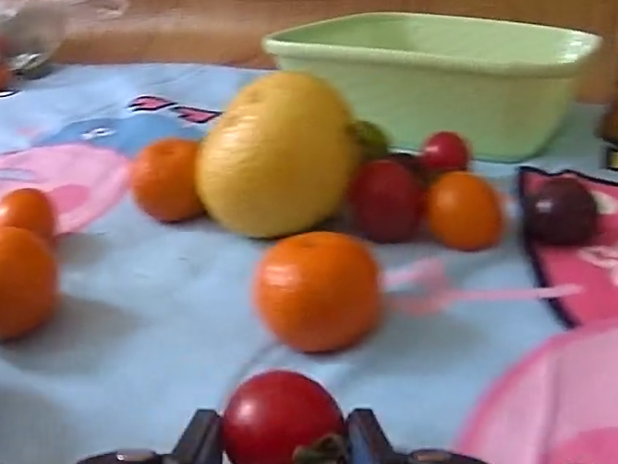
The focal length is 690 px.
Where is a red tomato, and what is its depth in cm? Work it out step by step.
Pixel: (278, 414)
Endpoints: (254, 376), (297, 460)
Size in pixels = √((297 − 254)² + (460 − 376)²) = 94 px
Actual size ≈ 2.0 cm
Distance = focal length × actual size ÷ size in pixels = 690 × 2.0 ÷ 94 = 14.7 cm
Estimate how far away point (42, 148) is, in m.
0.403
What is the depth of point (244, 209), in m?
0.254
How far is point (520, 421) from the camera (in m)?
0.171
